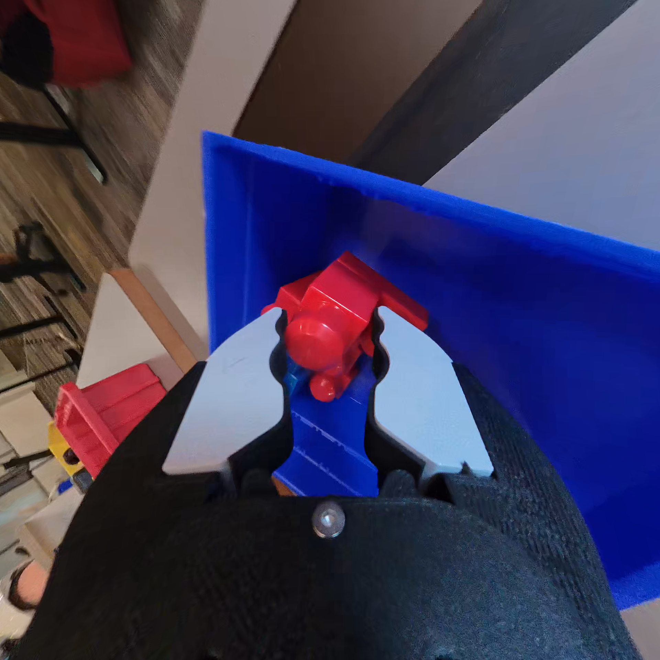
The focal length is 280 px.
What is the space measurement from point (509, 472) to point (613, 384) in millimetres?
167

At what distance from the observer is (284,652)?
0.120 feet

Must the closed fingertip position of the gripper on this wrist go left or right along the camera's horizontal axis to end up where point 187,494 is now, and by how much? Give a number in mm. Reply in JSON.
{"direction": "left", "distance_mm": 29}

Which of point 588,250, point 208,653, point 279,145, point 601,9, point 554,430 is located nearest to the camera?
point 208,653

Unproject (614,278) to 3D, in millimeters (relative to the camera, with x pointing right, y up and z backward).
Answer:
(153, 27, -148)

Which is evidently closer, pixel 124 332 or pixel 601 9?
pixel 601 9

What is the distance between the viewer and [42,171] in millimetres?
2002

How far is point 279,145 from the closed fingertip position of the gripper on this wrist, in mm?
157

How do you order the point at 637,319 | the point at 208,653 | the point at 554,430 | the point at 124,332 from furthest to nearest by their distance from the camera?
the point at 124,332
the point at 554,430
the point at 637,319
the point at 208,653

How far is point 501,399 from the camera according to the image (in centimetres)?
20.5

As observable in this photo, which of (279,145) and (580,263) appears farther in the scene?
(279,145)

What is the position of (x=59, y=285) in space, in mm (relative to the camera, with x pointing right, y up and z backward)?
(-2610, 427, -2676)

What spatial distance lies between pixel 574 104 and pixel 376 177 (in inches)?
4.80

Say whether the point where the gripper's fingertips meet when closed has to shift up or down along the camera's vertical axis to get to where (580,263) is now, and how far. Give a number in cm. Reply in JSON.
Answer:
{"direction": "up", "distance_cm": 2.8}

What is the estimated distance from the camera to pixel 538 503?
56mm

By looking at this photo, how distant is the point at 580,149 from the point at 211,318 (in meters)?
0.22

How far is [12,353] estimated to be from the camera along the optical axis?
13.928 feet

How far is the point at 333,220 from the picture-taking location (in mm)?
216

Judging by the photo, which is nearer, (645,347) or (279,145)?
(645,347)

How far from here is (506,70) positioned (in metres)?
0.14

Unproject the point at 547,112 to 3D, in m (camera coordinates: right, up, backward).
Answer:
(0.108, 0.108, -0.137)

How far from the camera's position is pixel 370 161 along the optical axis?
18.7 cm

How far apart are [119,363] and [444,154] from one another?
0.59 metres

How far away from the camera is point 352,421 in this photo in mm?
259

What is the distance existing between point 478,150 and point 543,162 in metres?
0.03

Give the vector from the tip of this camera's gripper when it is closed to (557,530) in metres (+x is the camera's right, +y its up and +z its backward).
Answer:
(0.043, -0.047, 0.092)

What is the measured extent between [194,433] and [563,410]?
225 mm
